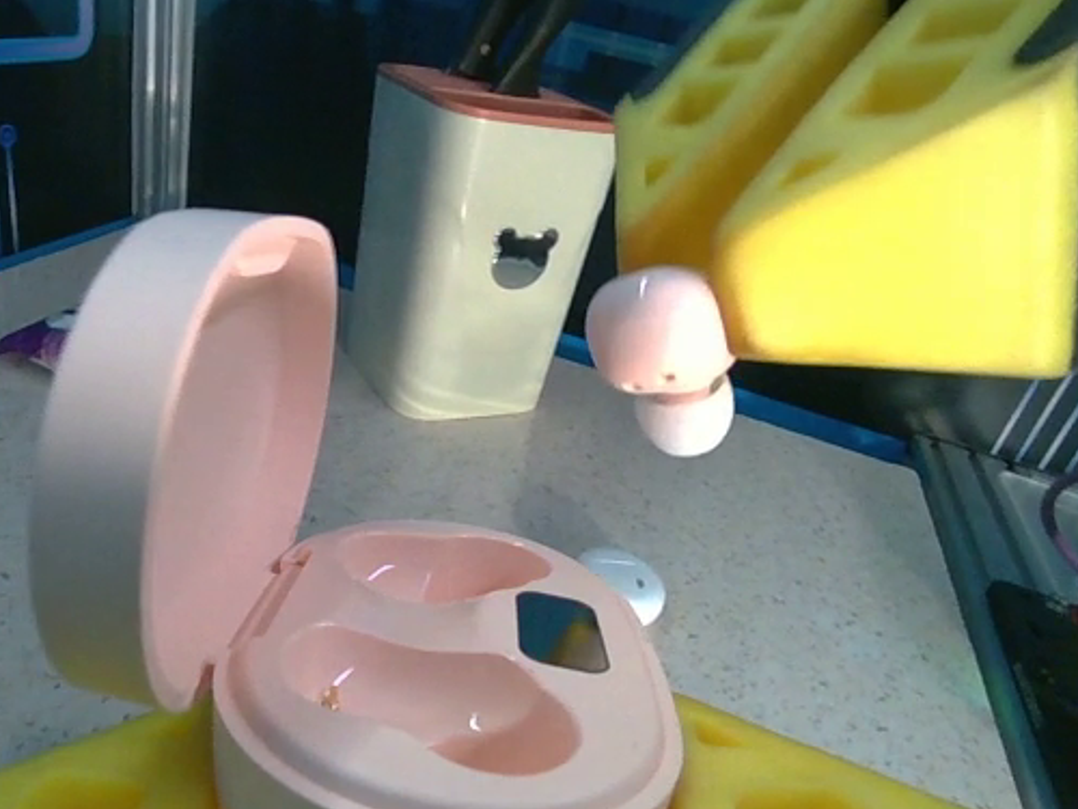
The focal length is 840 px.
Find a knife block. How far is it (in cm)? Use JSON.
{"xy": [488, 186], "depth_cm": 48.1}
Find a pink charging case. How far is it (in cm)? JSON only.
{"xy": [436, 790], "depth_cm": 5.4}
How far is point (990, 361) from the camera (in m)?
0.090
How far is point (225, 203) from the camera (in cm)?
83.3
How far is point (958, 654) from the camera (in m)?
0.448
